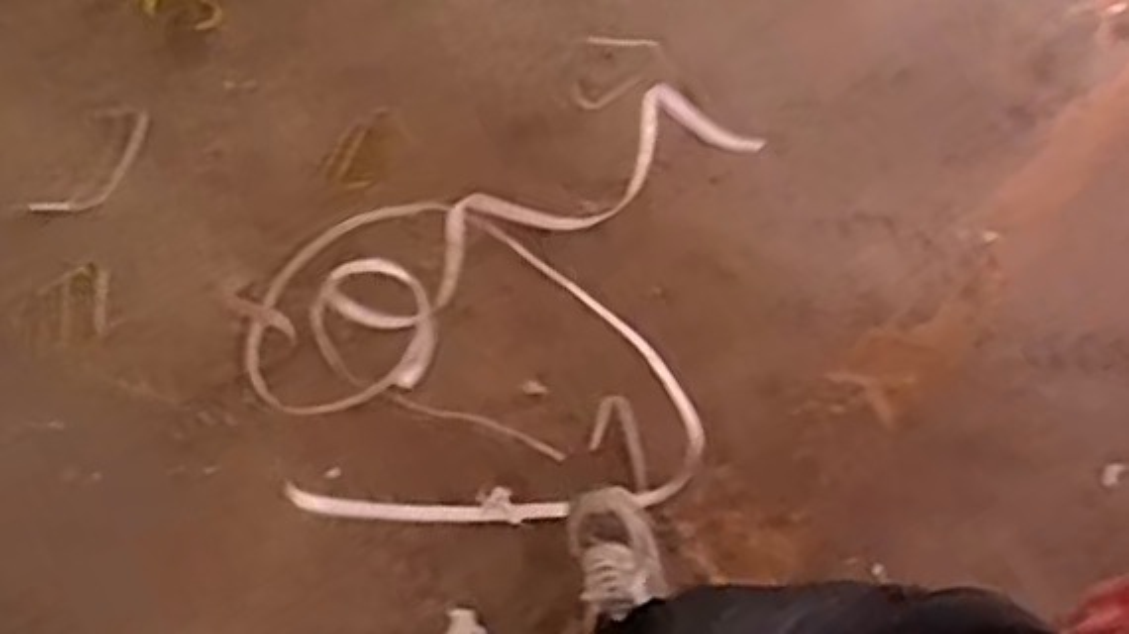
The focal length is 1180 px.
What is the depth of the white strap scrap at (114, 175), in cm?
162.5
